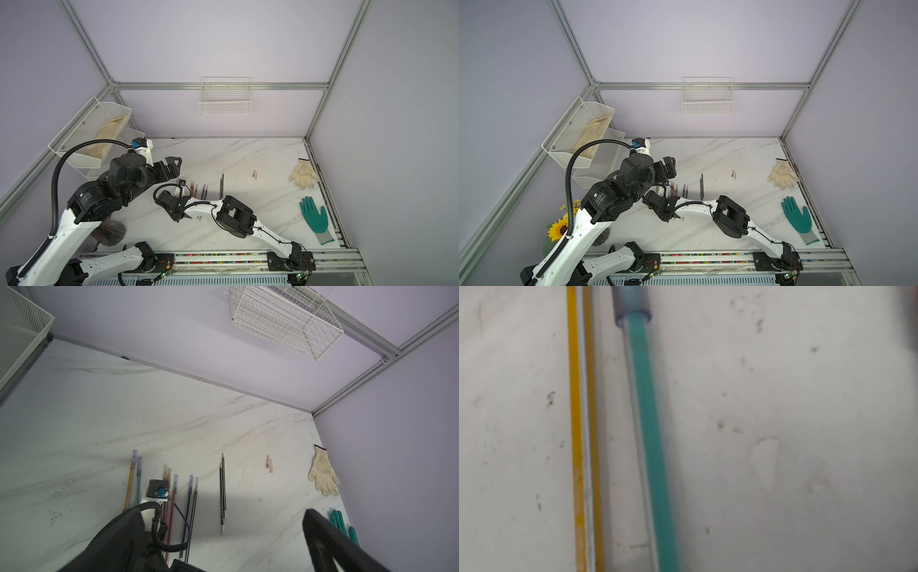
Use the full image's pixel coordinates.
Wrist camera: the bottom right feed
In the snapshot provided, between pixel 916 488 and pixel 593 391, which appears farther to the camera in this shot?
pixel 593 391

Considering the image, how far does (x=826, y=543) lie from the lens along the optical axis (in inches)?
3.65

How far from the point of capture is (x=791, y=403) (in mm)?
99

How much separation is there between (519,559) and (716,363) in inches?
3.08

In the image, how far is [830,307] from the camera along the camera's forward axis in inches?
3.95

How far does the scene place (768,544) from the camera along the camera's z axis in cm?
9.5

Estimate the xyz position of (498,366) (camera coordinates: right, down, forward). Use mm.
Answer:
(-66, -21, 122)

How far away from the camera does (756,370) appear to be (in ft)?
0.334

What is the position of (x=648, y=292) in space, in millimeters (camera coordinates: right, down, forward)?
(-13, -37, 112)

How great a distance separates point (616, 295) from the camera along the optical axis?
4.27 inches

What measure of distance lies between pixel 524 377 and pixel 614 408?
0.116ft

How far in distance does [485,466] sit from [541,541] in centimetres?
3.2

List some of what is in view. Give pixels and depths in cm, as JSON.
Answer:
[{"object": "yellow pencil", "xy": [586, 444], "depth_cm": 10.8}, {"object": "teal pencil", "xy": [648, 444], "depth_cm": 10.2}]

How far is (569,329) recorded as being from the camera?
0.114 metres

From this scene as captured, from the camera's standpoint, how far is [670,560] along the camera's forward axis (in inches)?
3.80

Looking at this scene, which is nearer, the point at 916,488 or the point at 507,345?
the point at 916,488
